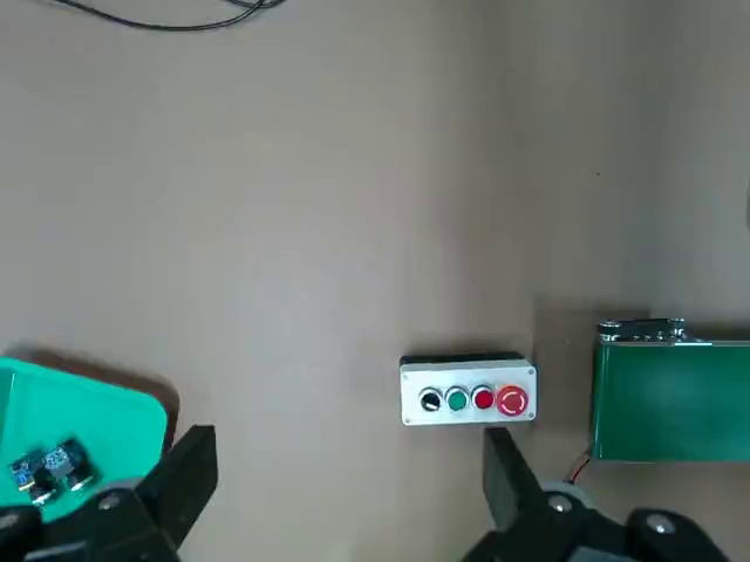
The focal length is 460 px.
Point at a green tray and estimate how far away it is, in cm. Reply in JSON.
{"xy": [50, 406], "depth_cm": 66.3}
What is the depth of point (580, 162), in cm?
59.4
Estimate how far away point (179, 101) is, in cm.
60.0
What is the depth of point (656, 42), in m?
0.57
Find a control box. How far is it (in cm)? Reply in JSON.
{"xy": [457, 389], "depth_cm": 56.5}
